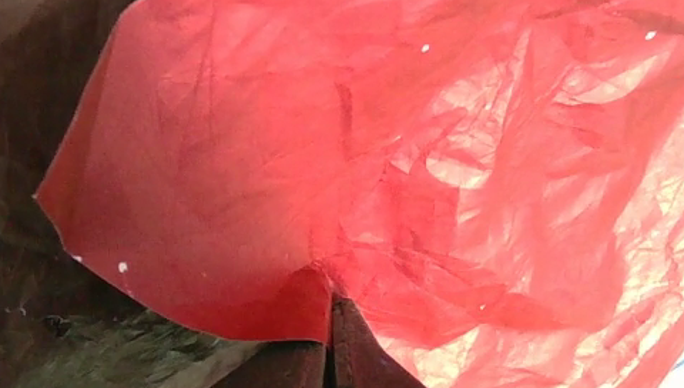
Please report the distance between the lens and the point at x=130, y=305. A rough figure will do. Answer: 4 in
Depth of the point at x=546, y=373 from the viewer? A rough figure will do. Answer: 8 in
In this picture, how far from the camera is the point at x=258, y=216? A rough figure will do. Answer: 4 in
Measure the straight-line distance from the point at x=348, y=207 to the point at x=516, y=340. A rough figure will do. Answer: 4 in
From the camera's point of view, is the point at x=516, y=340 more than 3 in away? Answer: yes
